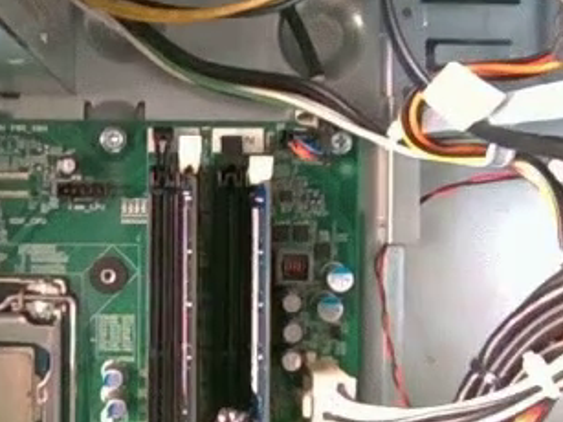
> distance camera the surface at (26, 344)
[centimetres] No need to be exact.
22 cm
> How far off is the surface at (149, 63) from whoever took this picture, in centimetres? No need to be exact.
24 cm
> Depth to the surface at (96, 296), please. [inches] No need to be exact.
9 in
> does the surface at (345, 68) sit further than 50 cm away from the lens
no
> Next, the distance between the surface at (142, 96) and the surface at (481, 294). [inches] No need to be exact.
5 in
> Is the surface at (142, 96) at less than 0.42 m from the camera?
yes
